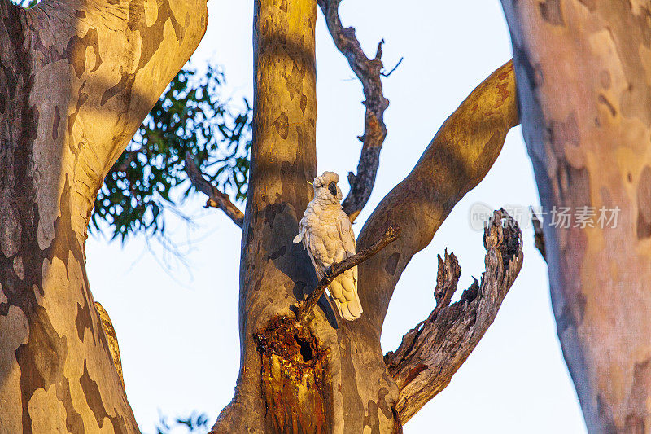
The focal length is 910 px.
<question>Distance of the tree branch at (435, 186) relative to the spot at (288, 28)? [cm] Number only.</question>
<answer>67.4</answer>
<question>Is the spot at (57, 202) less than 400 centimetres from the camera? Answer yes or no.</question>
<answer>Yes</answer>
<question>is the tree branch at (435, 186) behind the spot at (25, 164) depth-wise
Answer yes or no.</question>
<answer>Yes</answer>
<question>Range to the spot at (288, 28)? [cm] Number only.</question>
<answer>286.0</answer>
